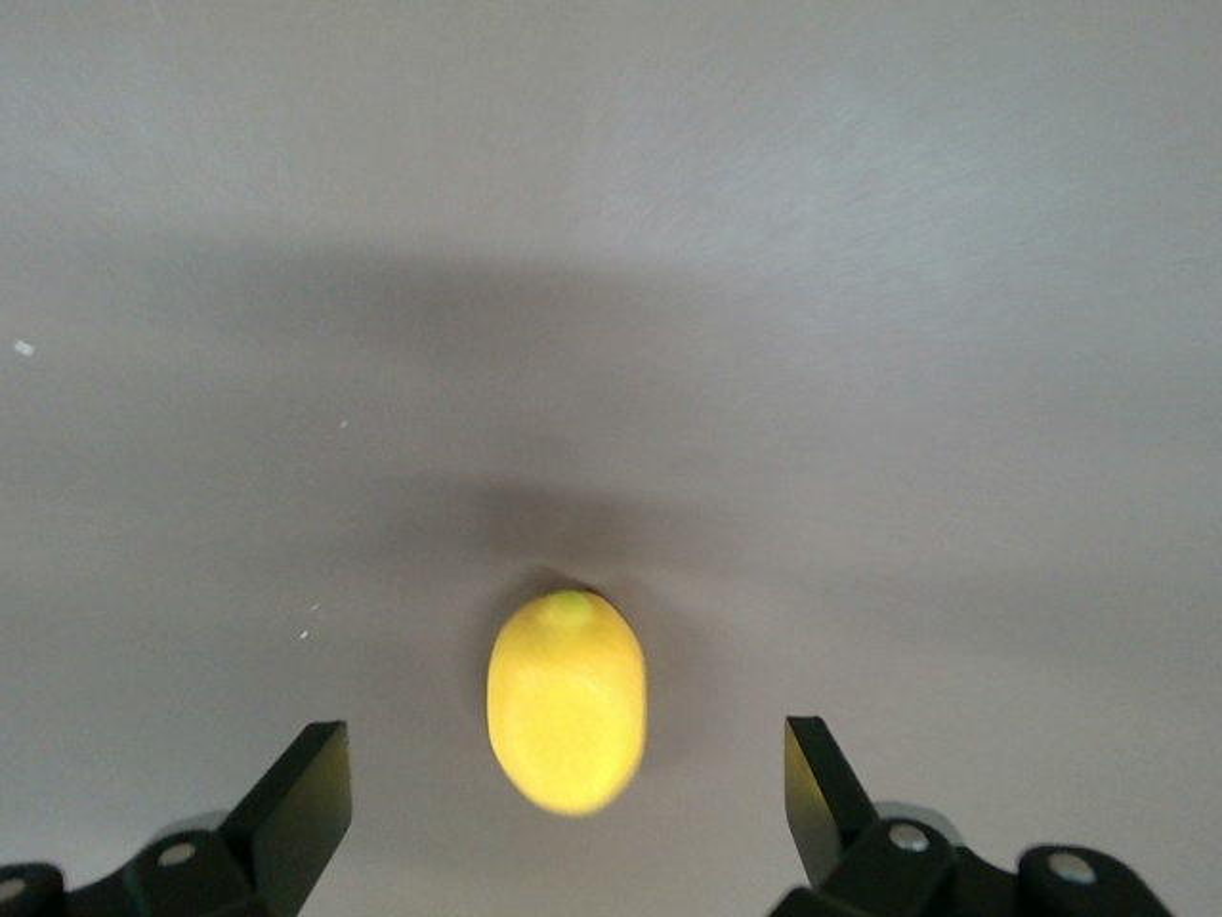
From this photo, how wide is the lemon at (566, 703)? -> 5.9 cm
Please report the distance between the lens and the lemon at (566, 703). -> 26.0 cm
